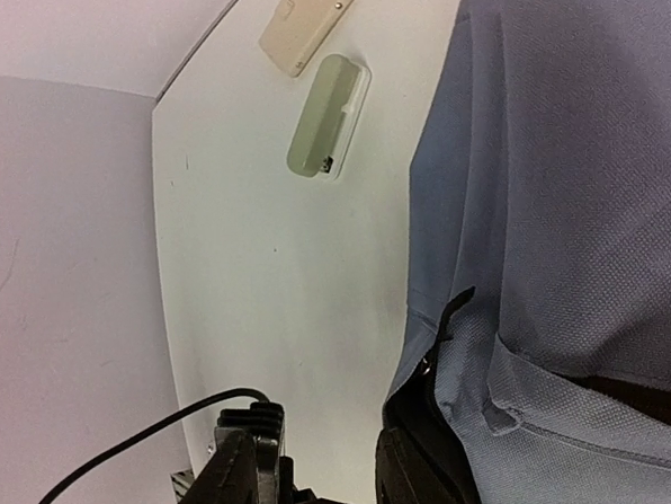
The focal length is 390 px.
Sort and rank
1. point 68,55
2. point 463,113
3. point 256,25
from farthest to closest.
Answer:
point 68,55 > point 256,25 > point 463,113

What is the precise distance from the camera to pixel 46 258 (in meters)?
0.513

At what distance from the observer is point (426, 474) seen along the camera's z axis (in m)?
0.069

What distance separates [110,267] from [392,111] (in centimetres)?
54.7

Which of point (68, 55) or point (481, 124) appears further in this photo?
point (68, 55)

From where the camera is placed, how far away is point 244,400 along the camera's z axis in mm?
445

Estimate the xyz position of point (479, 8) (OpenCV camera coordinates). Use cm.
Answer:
(7.7, -12.8, 16.8)

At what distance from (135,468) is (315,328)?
1.555 ft

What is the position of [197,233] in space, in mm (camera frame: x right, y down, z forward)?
(-195, -25, 525)

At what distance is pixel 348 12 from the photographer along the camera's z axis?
32.0 cm

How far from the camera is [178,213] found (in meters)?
0.574

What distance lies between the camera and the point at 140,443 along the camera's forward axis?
55.2 centimetres

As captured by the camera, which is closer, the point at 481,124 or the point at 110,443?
the point at 481,124

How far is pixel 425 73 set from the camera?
0.883 ft

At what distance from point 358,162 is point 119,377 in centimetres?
53.3

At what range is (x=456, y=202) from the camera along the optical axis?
0.196 metres

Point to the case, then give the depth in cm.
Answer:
[328,116], 29.6 cm

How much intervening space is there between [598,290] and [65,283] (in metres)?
0.677
